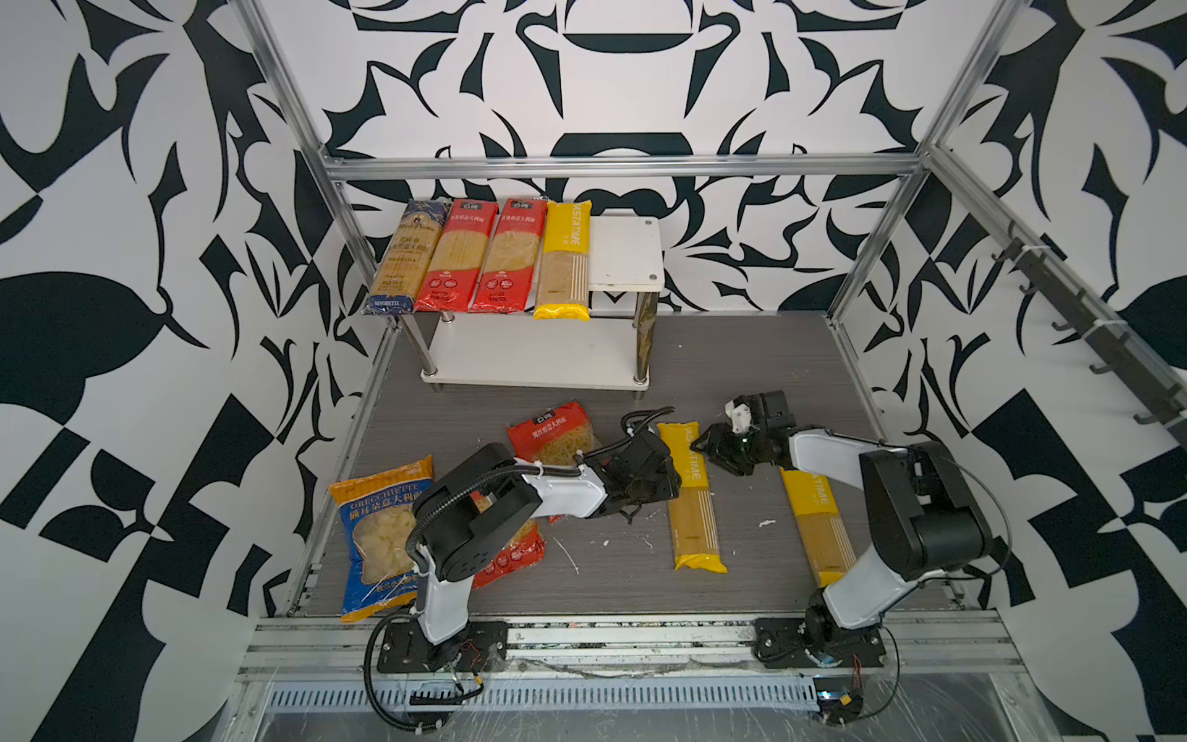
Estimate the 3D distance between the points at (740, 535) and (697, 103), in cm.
81.5
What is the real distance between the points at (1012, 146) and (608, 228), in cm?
68.0
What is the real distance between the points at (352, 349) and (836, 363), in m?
1.184
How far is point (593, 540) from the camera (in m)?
0.869
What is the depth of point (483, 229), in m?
0.882
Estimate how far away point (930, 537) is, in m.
0.473
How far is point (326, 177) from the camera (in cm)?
95.7
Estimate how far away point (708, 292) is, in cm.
124.1
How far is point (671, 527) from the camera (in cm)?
87.8
